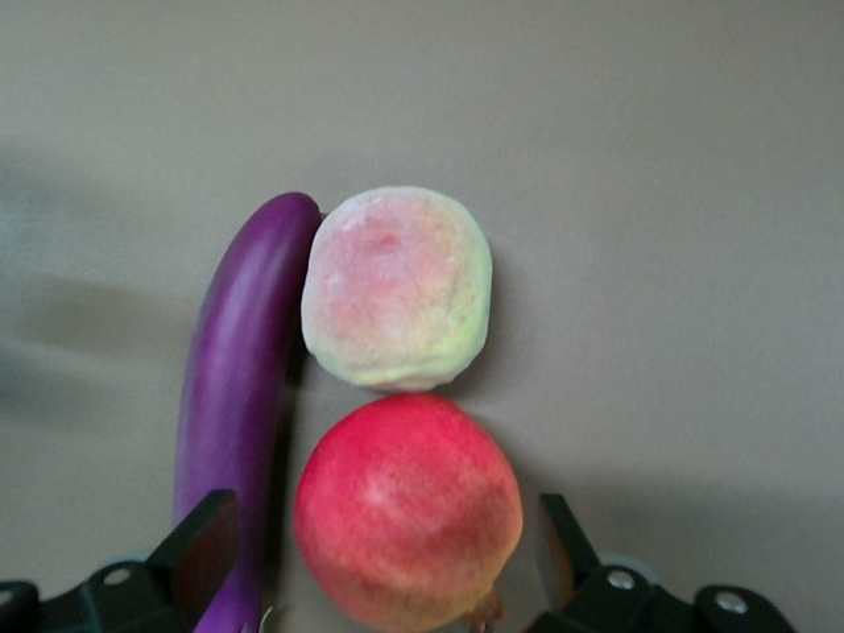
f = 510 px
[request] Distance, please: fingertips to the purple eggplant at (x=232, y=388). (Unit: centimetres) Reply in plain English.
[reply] The gap between the jaw tips and the purple eggplant at (x=232, y=388) is about 8.3 centimetres.
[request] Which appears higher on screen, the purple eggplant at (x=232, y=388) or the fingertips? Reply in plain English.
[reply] The purple eggplant at (x=232, y=388) is higher in the photo.
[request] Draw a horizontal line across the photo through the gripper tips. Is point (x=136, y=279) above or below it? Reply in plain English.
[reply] In the photo, point (x=136, y=279) is above the gripper tips.
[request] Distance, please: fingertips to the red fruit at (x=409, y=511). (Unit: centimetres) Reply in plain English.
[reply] The gap between the jaw tips and the red fruit at (x=409, y=511) is about 1.0 centimetres.
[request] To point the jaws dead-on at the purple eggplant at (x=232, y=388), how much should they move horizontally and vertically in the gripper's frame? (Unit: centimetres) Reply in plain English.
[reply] To center the purple eggplant at (x=232, y=388) on the tool axis, the gripper moves 6.5 centimetres to the left and 2.7 centimetres up.
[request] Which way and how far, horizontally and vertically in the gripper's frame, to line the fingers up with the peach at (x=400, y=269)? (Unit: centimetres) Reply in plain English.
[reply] Aligning the claw with the peach at (x=400, y=269) in the gripper's frame takes 0.3 centimetres to the right and 7.5 centimetres up.
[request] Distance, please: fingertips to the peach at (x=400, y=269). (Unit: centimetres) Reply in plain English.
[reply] The gap between the jaw tips and the peach at (x=400, y=269) is about 7.7 centimetres.
